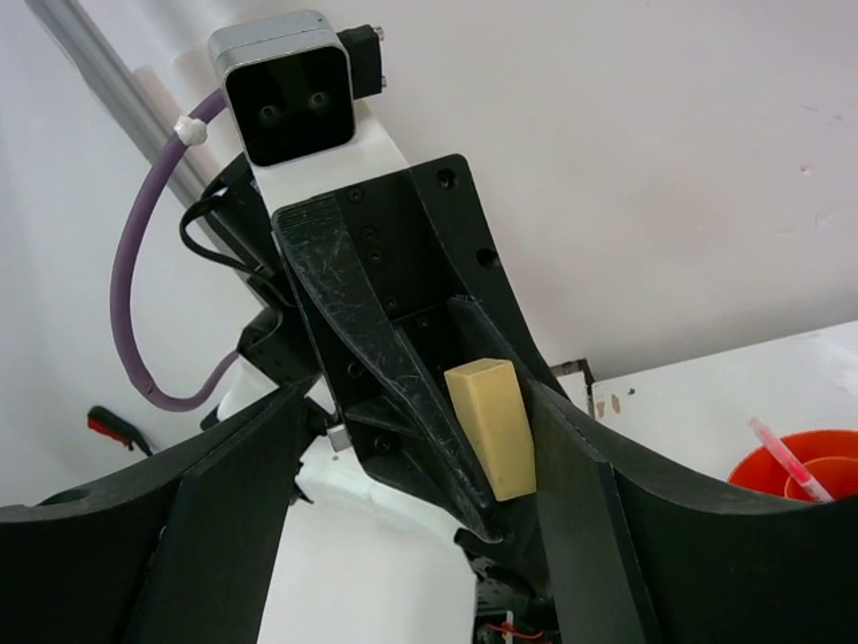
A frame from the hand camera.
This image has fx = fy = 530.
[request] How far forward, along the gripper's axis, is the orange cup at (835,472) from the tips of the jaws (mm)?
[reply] 65 mm
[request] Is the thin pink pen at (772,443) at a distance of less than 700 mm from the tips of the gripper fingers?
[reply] yep
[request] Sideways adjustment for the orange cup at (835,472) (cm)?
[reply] 27 cm to the right
